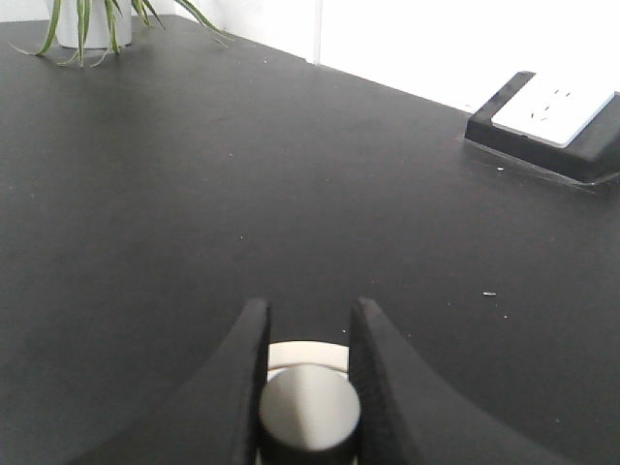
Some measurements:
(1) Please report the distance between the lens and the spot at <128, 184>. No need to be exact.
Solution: 17in.
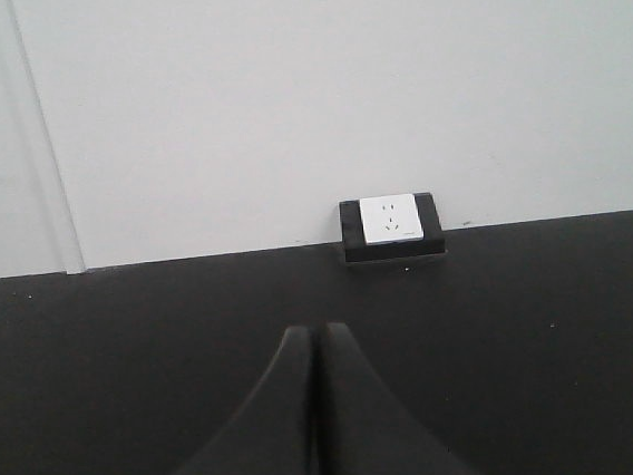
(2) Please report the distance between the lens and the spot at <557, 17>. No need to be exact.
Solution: 30in.
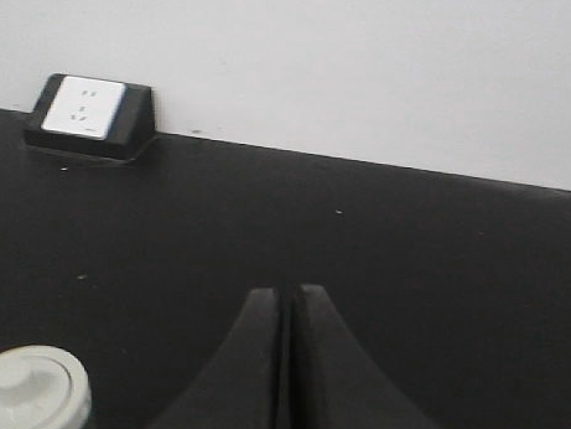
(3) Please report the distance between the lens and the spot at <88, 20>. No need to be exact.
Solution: 31in.
